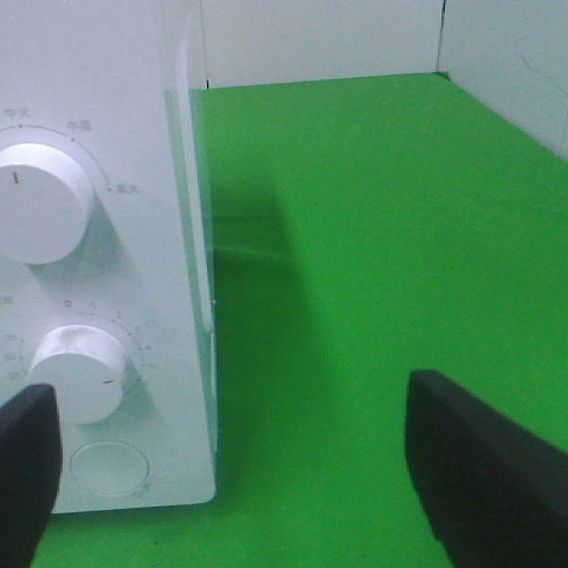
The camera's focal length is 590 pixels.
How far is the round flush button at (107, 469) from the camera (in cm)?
26.1
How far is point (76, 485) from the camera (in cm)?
27.2
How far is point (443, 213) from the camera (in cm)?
55.4
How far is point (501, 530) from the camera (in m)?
0.086
